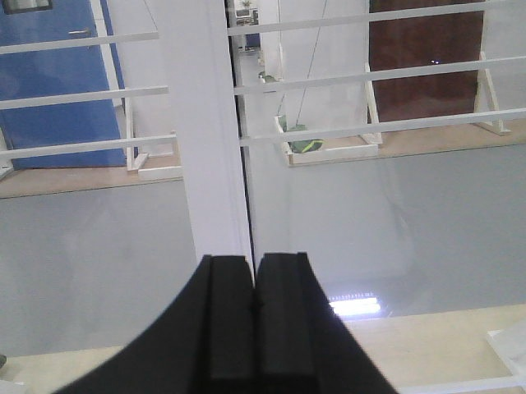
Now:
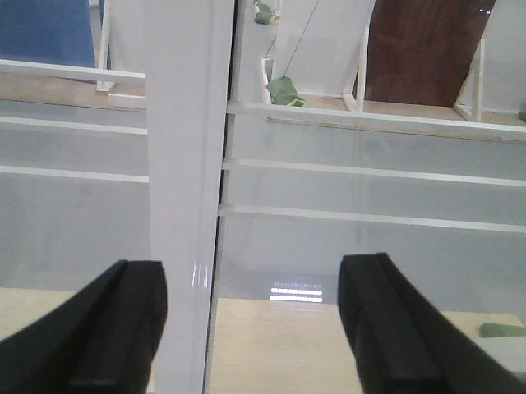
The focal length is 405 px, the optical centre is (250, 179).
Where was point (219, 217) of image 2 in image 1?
[243, 147]
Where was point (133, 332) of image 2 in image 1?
on the gripper
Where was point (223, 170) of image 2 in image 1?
[237, 95]
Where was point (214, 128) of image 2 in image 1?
[221, 50]
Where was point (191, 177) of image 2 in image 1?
[210, 105]
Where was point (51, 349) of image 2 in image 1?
on the gripper
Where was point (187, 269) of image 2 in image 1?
[223, 208]
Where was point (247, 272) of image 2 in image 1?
[282, 211]
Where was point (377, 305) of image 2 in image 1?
on the gripper
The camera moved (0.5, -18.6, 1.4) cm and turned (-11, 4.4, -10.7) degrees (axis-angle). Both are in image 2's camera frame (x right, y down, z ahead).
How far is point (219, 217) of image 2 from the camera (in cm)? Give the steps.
Match in image 1: (243, 147)
Lens distortion: small
Corrected for the turn = (243, 147) rotated by (11, -4.4, 10.7) degrees = (225, 63)
Parallax in y = 63 - 217 = -154 px
Pixels from centre = 63 - 179 = -116 px
Depth = (focal length * move down - pixels from centre * move ahead) / parallax = (405 * (-18.6) - (-116) * 1.4) / (-154) = (-7533 - (-162.4)) / (-154) = -7370.6 / (-154) = 47.9 cm
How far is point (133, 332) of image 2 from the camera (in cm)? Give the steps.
Match in image 1: it moves with the camera, so can't triangulate
Depth by eye: about 8.6 cm
